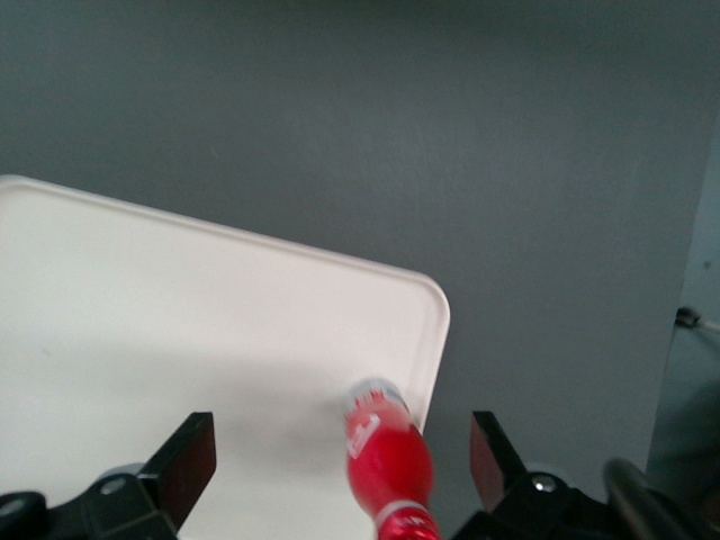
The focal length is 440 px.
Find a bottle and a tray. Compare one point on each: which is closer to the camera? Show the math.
Bottle: at (388, 456), depth ≈ 22.7 cm
Tray: at (170, 305), depth ≈ 33.7 cm
Depths: 22.7 < 33.7
Closer: bottle
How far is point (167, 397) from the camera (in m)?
0.339
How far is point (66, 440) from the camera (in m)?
0.333
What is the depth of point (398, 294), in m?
0.352
